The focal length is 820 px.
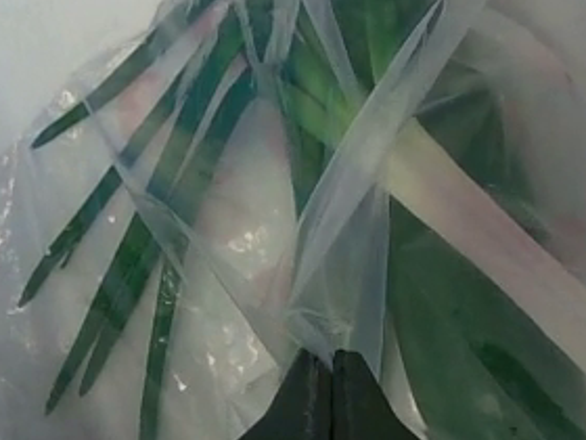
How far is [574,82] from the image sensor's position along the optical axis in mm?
215

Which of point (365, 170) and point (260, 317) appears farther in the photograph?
point (260, 317)

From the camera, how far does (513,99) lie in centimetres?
22.3

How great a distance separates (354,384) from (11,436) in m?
0.239

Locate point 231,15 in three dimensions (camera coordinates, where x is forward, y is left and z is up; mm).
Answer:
(256, 19, 62)

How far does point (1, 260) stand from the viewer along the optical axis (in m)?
0.317

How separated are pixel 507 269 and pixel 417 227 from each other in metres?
0.027

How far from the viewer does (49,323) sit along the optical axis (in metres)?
0.308

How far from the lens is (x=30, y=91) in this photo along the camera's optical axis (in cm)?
30.1

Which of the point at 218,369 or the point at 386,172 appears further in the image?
the point at 218,369

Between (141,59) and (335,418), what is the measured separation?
0.195 meters

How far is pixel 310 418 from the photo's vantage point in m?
0.106

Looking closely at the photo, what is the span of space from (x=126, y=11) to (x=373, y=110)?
102 mm

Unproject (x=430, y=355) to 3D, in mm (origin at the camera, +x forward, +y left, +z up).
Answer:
(219, -37, -37)

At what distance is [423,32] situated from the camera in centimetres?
22.8

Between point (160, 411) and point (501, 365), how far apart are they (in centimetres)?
12.8

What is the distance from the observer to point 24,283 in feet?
1.024

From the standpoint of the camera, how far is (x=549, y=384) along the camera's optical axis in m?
0.215

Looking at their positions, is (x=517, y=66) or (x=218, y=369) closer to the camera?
(x=517, y=66)

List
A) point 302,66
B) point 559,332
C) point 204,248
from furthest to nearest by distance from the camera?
point 204,248 → point 302,66 → point 559,332

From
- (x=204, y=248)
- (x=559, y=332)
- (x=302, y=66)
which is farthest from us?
(x=204, y=248)

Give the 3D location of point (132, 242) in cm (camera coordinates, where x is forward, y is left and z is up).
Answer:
(28.6, 5.5, -0.8)
